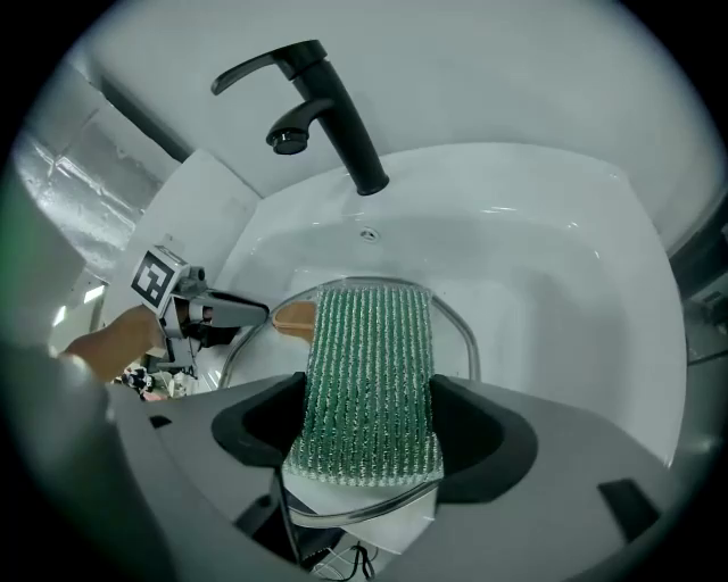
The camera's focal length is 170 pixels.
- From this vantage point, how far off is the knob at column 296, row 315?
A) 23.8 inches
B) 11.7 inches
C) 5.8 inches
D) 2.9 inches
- C) 5.8 inches
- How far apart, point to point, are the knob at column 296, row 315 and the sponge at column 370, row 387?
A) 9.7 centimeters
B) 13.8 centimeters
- A) 9.7 centimeters
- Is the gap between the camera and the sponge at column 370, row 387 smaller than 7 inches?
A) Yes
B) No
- A) Yes
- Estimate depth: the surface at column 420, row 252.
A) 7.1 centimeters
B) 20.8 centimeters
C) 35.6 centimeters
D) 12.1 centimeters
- B) 20.8 centimeters
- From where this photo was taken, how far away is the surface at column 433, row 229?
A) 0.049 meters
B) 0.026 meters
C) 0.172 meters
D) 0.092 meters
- C) 0.172 meters
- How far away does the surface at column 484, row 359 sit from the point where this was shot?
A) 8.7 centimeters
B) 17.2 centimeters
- B) 17.2 centimeters
